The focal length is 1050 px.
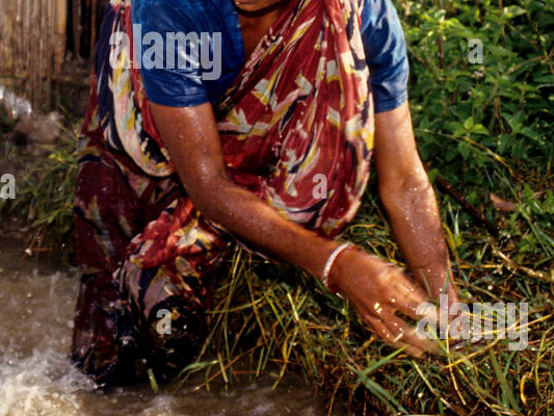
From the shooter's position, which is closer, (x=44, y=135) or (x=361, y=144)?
(x=361, y=144)

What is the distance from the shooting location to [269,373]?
3.23 meters

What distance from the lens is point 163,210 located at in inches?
124

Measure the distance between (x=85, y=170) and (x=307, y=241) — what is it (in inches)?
35.2

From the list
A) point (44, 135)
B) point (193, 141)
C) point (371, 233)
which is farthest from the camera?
point (44, 135)

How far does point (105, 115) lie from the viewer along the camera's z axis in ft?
10.1

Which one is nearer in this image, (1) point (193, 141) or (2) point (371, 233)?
(1) point (193, 141)

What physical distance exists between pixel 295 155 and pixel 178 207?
1.36 ft

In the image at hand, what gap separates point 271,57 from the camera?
9.48ft

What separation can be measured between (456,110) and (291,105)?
0.82 m

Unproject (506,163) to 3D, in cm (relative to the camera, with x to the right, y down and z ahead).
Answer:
(71, -14, 340)

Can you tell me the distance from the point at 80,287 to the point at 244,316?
520 millimetres

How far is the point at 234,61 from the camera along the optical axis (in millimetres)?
2892

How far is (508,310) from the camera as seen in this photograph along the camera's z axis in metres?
2.94

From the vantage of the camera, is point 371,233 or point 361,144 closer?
point 361,144

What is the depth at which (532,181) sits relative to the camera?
3.46 m

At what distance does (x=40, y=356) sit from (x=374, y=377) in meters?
1.09

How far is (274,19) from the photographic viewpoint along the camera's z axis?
2873 mm

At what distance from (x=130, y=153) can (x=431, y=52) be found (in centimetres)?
121

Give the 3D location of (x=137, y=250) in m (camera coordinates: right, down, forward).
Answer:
(-0.40, 0.12, 3.06)

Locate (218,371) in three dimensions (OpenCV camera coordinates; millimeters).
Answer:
(-179, 491, 3249)

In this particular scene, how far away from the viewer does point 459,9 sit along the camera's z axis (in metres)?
4.00

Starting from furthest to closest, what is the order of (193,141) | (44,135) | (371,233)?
(44,135)
(371,233)
(193,141)
